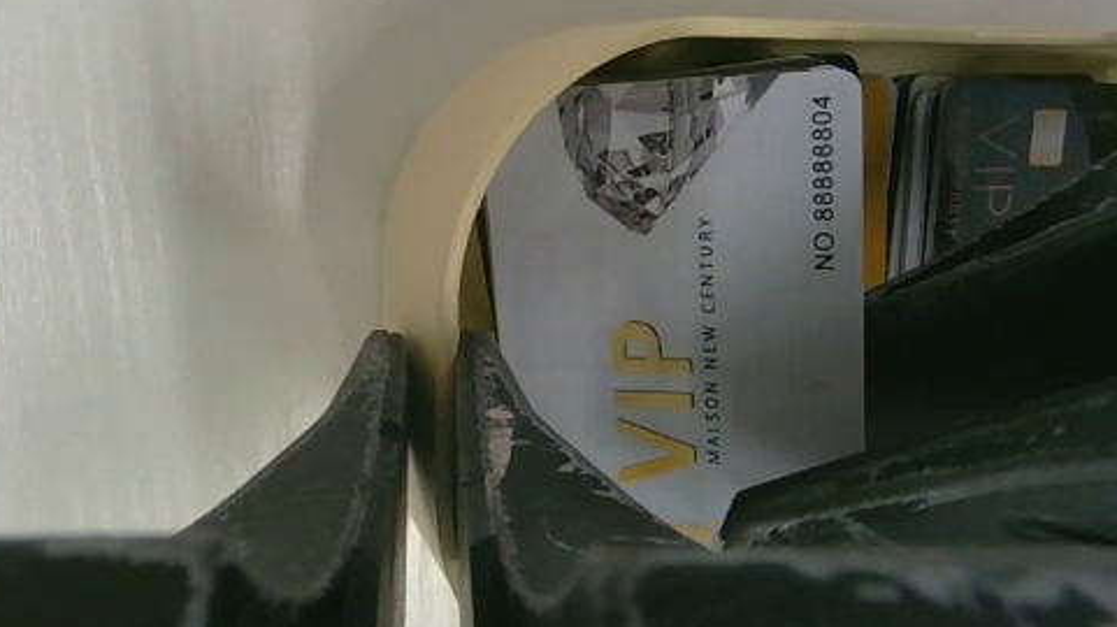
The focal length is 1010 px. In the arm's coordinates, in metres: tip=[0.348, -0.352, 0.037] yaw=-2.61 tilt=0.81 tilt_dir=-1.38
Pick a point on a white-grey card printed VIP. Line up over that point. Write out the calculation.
White-grey card printed VIP: at (674, 193)
Going straight down, the gripper lands at: (392, 324)
Error right in the image ~ 0.033 m
Error up in the image ~ 0.024 m
Image right, in the arm's axes = (cos(yaw), sin(yaw)) = (cos(-2.61), sin(-2.61)) = (-0.862, -0.507)
Image up, in the arm's axes = (-sin(yaw), cos(yaw)) = (0.507, -0.862)
Move = error right * image right + error up * image up = 0.033 * (-0.862, -0.507) + 0.024 * (0.507, -0.862) = (-0.016, -0.037) m
Target = tip + move = (0.348, -0.352) + (-0.016, -0.037) = (0.332, -0.389) m
Length of the move = sqrt((-0.016)**2 + (-0.037)**2) = 0.040 m
Lined up before moving (within 0.02 m)? 0.040 >= 0.02, so no
